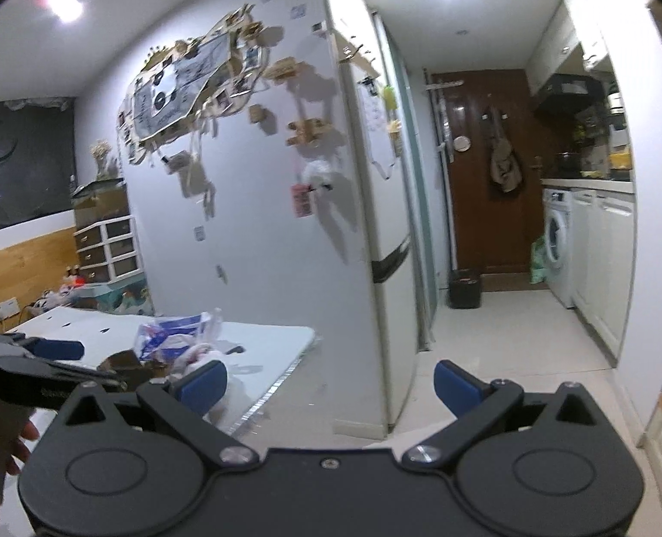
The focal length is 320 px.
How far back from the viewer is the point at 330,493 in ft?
0.146

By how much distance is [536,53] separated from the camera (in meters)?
1.688

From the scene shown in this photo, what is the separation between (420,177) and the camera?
1910 millimetres

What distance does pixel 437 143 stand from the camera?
2494mm

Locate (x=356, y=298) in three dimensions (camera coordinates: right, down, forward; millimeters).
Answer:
(82, 97, 1034)

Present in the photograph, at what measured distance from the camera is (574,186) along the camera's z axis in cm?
152.4

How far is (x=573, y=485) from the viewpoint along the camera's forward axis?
0.114ft

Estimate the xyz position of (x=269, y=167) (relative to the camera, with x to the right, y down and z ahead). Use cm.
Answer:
(-20.7, -34.1, 102.5)

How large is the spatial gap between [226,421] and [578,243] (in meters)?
2.159

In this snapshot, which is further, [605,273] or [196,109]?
[605,273]

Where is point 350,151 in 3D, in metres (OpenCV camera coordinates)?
(0.057, -0.350, 0.915)

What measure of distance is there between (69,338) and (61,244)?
4.251 feet

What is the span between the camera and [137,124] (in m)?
1.207

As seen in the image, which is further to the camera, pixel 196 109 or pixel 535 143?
pixel 535 143

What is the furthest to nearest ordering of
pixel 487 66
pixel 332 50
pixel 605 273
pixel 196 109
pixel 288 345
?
pixel 487 66 > pixel 605 273 > pixel 196 109 > pixel 332 50 > pixel 288 345

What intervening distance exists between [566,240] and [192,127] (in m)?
2.337

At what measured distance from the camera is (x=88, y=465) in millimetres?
39

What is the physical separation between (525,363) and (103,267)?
2189mm

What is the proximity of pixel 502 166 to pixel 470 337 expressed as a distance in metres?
1.655

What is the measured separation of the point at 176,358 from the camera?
14.36 inches

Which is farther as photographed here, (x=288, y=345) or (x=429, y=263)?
(x=429, y=263)

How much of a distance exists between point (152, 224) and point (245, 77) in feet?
2.624

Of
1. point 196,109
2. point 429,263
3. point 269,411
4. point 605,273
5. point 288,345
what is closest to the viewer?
point 269,411
